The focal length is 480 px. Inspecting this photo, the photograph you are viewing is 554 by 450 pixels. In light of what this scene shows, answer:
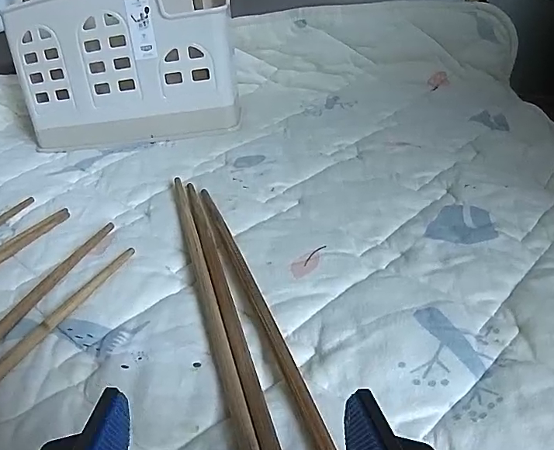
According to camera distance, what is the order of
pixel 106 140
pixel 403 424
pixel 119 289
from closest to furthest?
1. pixel 403 424
2. pixel 119 289
3. pixel 106 140

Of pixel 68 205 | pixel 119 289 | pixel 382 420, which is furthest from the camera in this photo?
pixel 68 205

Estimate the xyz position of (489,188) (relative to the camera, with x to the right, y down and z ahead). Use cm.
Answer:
(14.1, -2.7, 29.4)

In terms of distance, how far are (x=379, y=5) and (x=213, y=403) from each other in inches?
16.17

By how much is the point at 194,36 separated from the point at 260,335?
0.25m

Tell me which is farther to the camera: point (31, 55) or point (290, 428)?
point (31, 55)

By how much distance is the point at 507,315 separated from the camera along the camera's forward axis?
8.00 inches

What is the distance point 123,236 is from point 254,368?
13.3 cm

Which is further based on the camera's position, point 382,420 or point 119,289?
point 119,289

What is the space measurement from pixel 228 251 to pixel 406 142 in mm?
185

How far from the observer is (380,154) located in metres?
0.34

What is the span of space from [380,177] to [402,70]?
8.22 inches

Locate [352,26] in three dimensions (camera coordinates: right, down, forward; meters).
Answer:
(0.078, -0.199, 0.447)

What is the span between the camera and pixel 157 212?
0.974 feet

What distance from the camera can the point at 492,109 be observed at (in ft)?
1.38

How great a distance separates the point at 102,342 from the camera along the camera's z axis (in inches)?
8.12

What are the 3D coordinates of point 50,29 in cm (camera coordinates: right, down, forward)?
(-18.1, -16.7, 34.0)

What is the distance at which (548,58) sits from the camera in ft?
1.52

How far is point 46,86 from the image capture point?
37.1 centimetres

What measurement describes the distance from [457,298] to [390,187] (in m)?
0.11

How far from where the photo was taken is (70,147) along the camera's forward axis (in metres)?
0.40

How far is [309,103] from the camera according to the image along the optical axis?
0.44 metres
